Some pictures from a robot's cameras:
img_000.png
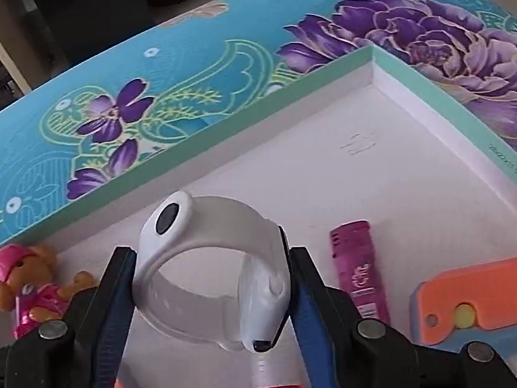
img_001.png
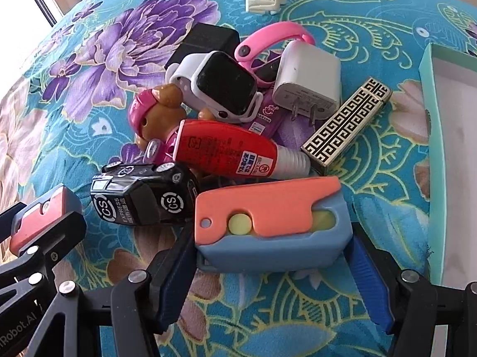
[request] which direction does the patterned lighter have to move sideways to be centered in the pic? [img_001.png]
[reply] left
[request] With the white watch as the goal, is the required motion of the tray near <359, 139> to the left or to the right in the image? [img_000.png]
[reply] left
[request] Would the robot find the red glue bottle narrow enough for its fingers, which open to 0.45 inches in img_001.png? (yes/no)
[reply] No
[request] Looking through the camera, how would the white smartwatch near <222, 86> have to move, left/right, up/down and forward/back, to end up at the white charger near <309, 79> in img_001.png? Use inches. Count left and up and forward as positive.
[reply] -2.0, 0.3, 0.4
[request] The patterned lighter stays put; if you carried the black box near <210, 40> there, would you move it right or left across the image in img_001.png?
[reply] right
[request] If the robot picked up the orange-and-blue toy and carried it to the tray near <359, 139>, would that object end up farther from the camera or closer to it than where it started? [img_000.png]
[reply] farther
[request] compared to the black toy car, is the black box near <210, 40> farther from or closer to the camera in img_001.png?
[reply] farther
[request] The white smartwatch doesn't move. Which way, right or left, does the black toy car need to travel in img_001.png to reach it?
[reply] right
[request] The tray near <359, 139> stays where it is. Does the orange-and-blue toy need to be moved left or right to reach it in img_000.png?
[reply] left
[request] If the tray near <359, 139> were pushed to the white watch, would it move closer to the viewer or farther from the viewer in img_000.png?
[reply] closer
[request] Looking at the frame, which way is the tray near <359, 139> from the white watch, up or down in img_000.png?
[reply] up
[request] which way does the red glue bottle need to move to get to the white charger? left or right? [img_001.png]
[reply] right
